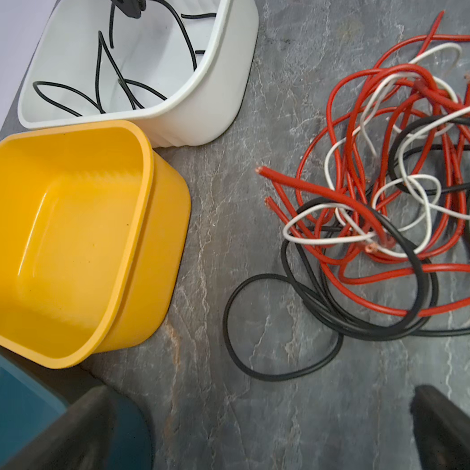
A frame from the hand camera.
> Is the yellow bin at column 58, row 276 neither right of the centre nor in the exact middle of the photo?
yes
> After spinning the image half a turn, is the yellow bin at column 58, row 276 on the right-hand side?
yes
